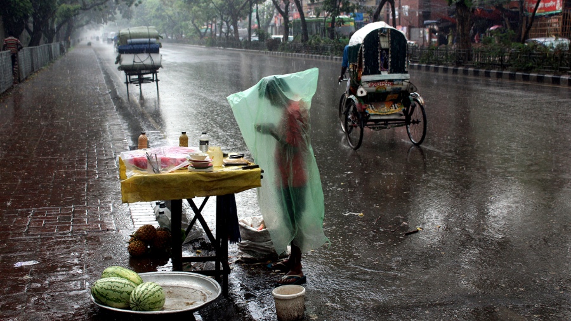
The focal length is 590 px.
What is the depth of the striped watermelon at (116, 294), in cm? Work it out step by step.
Opposite edges: (91, 287), (135, 287)
Real size: about 28.9 cm
Size in the image = 135 - 91 = 44 px
Depth = focal length * real size / size in the image = 590 * 28.9 / 44 = 387.5 cm
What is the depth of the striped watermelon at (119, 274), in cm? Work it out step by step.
Opposite edges: (101, 273), (143, 281)
Real size: about 29.3 cm
Size in the image = sqrt((143 - 101)^2 + (281 - 273)^2) = 43 px
Depth = focal length * real size / size in the image = 590 * 29.3 / 43 = 402.0 cm
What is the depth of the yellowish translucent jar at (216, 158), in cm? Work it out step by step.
Opposite edges: (215, 146), (215, 167)
Real size: about 16.1 cm
Size in the image = 167 - 146 = 21 px
Depth = focal length * real size / size in the image = 590 * 16.1 / 21 = 452.3 cm
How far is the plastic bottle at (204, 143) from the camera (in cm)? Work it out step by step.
Opposite edges: (203, 131), (203, 153)
Real size: about 17.4 cm
Size in the image = 153 - 131 = 22 px
Depth = focal length * real size / size in the image = 590 * 17.4 / 22 = 466.6 cm
